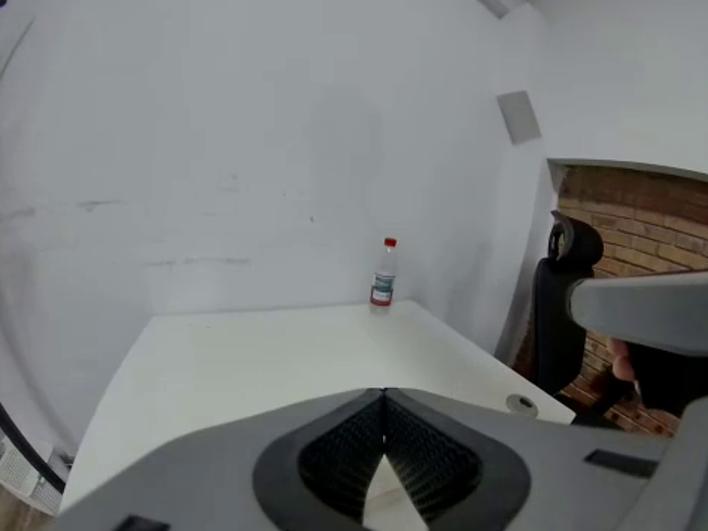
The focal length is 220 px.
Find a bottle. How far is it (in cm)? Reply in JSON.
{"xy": [383, 285], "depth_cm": 63.6}
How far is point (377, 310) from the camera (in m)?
0.67
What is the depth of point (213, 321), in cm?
48.9
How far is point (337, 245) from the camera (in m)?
0.65
